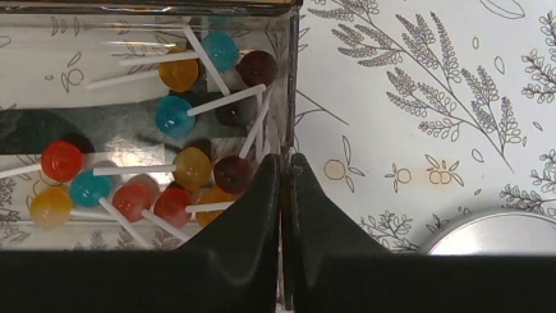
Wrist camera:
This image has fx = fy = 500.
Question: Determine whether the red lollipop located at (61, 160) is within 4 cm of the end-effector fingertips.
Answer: no

